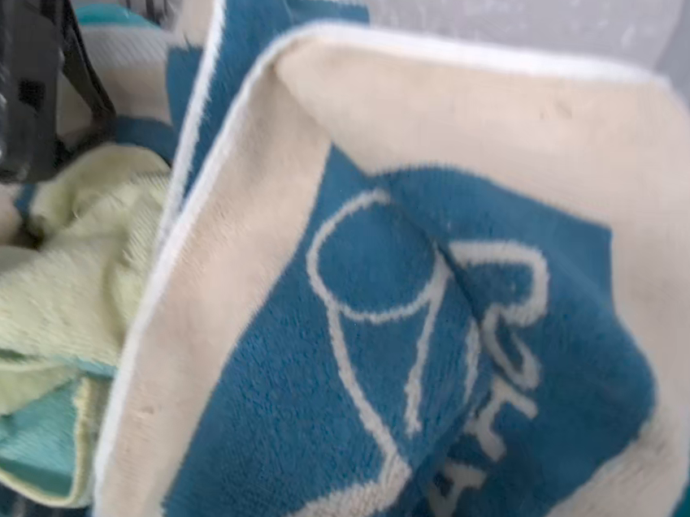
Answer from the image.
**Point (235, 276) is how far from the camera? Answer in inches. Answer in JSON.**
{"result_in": 5.0}

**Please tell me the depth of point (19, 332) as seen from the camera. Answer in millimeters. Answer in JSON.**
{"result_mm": 138}

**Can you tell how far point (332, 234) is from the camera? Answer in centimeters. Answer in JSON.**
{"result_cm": 14.0}

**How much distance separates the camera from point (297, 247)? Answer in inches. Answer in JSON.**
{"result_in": 5.4}

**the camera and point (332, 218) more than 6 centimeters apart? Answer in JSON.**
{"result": true}

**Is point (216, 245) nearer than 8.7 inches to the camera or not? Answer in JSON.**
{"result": true}

